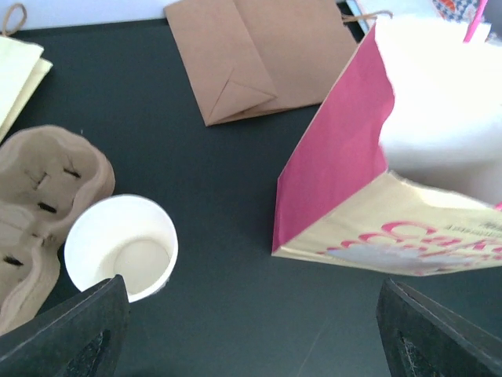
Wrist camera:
Would the takeout coffee cup at (124, 236) need to move right to be level horizontally with the gripper, the gripper staying put?
yep
Express, in the camera's frame, the shift needed to bring the bag at (347, 211) to the location of the takeout coffee cup at (124, 236): left/right, up/down, forward/back. Roughly is fine.
0.20 meters to the left, 0.03 meters down and 0.12 meters forward
